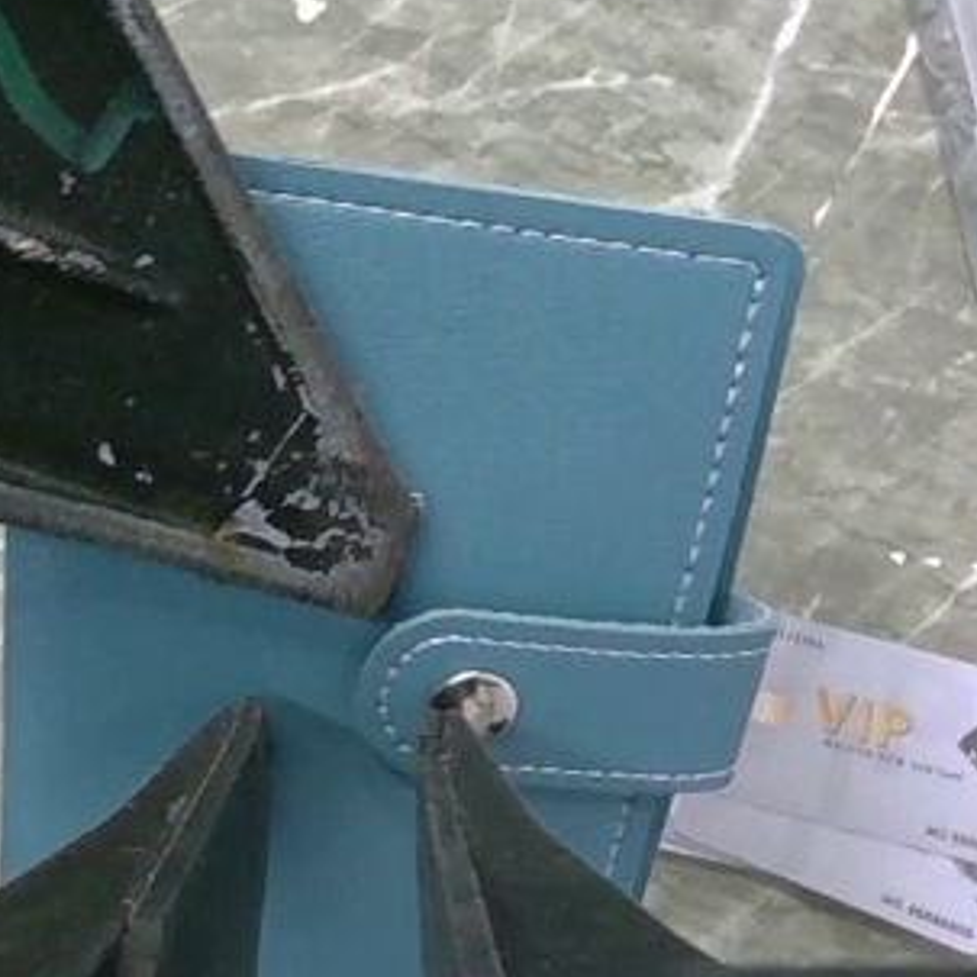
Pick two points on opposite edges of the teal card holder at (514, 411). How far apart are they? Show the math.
Actual size ~ 8.1 cm
Edges: (4, 578), (758, 677)
Size in the image = sqrt((758 - 4)**2 + (677 - 578)**2) = 760 px
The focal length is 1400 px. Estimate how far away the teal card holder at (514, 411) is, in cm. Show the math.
Distance from the camera = focal length * actual size / size in the image = 1400 * 8.1 / 760 = 14.9 cm
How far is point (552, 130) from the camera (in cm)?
45.3
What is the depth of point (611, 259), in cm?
14.0
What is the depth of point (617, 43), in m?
0.466
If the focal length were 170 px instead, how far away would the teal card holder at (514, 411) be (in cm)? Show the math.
Distance from the camera = focal length * actual size / size in the image = 170 * 8.1 / 760 = 1.8 cm
